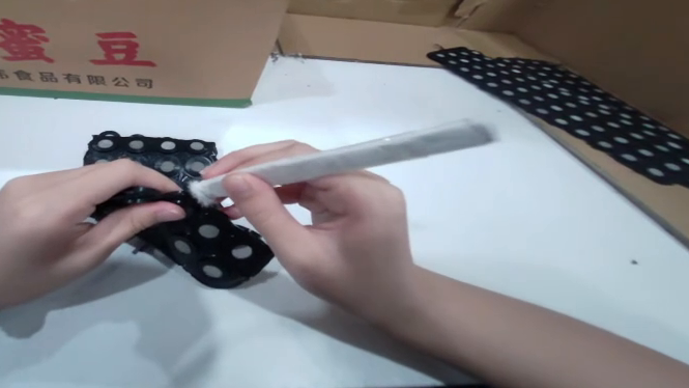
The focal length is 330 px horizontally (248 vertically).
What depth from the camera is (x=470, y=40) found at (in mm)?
602

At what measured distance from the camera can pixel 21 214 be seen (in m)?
0.093

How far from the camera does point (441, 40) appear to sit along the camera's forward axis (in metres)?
0.564

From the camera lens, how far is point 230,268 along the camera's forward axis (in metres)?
0.178

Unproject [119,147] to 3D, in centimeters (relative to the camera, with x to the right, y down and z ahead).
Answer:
(-15.9, -3.9, 20.3)

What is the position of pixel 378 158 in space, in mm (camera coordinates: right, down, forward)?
(11, -16, 119)

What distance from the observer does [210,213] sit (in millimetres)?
160

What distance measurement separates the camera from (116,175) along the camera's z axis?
0.114 meters

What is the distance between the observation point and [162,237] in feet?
0.555

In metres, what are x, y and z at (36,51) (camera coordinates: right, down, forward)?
(-0.224, -0.136, 0.164)

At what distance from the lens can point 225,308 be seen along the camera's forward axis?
0.196 m

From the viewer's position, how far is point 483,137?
0.110m
